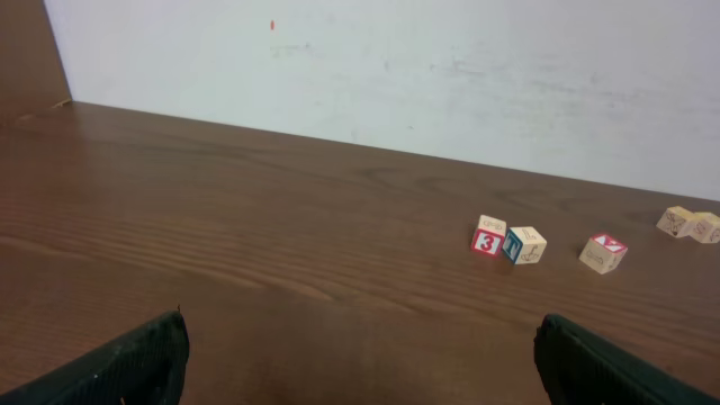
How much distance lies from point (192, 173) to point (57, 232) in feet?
0.515

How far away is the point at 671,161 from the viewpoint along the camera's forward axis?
0.573 m

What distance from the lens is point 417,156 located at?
0.600 m

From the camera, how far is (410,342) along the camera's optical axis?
29.0 cm

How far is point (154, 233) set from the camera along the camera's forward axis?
362 millimetres

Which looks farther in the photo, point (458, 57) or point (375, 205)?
point (458, 57)

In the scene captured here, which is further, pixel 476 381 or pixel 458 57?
pixel 458 57

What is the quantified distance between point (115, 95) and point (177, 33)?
16.4 cm

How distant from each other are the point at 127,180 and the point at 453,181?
0.431 meters

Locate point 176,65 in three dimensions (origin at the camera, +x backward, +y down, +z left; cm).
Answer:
(-56.6, -21.4, 29.1)

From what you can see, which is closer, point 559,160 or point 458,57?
point 458,57

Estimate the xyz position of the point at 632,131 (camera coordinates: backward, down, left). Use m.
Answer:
(-0.555, -0.111, -0.415)

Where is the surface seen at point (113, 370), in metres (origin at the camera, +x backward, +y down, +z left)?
(-0.068, 0.031, 0.047)

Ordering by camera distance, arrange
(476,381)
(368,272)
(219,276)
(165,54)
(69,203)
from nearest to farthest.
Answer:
(476,381), (219,276), (368,272), (69,203), (165,54)

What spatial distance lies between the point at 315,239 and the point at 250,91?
31.3 centimetres

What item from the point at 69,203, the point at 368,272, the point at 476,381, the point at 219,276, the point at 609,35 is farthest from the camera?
the point at 609,35

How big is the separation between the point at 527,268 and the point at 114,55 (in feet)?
2.179

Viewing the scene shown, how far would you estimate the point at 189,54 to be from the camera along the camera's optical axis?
1.824 feet

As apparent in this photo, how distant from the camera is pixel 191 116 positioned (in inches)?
23.94

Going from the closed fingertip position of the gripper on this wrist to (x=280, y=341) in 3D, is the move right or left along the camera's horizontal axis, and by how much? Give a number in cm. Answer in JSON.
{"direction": "left", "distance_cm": 6.1}

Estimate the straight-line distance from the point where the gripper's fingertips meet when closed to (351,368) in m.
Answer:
0.190

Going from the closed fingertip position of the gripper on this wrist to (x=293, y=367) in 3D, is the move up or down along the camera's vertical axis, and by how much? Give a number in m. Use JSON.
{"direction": "down", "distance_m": 0.083}

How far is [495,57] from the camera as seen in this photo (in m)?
0.520

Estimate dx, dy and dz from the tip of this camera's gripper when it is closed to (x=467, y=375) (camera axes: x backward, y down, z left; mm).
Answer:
(-177, 95, -80)

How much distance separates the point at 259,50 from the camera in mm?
544

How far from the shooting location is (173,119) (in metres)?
0.607

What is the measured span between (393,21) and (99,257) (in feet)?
1.478
